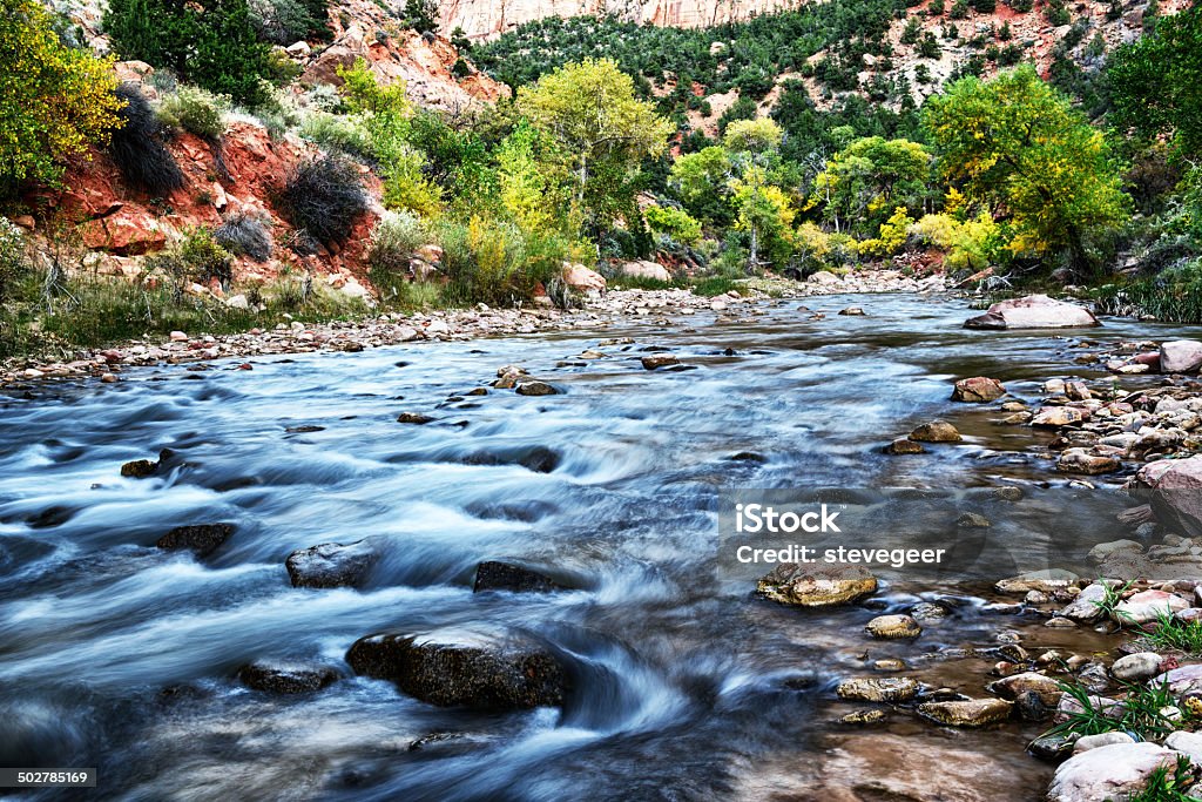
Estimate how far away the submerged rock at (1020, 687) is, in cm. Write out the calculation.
Opposite edges: (992, 682), (1061, 694)
True size ≈ 23.3 cm
Size in the image = √((1061 - 992)² + (694 - 682)²) = 70 px
Focal length ≈ 760 px
Distance from the camera = focal length · true size / size in the image = 760 · 23.3 / 70 = 253.0 cm
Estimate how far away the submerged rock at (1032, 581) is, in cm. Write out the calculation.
Opposite edges: (995, 587), (1079, 577)
True size ≈ 38.1 cm
Size in the image = √((1079 - 995)² + (587 - 577)²) = 85 px
Distance from the camera = focal length · true size / size in the image = 760 · 38.1 / 85 = 340.7 cm
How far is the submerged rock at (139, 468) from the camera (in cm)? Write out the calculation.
Opposite edges: (120, 468), (158, 468)
True size ≈ 32.8 cm
Size in the image = 158 - 120 = 38 px
Distance from the camera = focal length · true size / size in the image = 760 · 32.8 / 38 = 656.0 cm
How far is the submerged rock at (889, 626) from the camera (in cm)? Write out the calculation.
Opposite edges: (864, 628), (920, 626)
True size ≈ 22.6 cm
Size in the image = √((920 - 864)² + (628 - 626)²) = 56 px
Distance from the camera = focal length · true size / size in the image = 760 · 22.6 / 56 = 306.7 cm
